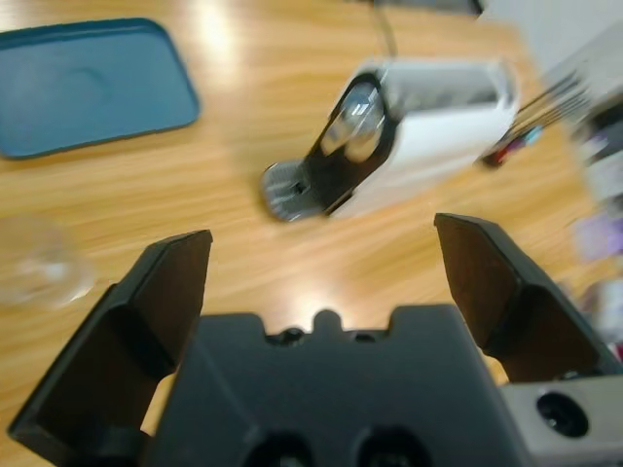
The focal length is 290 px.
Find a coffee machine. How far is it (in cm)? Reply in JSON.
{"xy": [428, 131], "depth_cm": 27.4}
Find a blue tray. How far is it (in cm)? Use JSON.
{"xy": [92, 82], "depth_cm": 35.7}
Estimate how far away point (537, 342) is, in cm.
7.2
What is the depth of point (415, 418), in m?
0.042
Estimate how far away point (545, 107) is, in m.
0.805
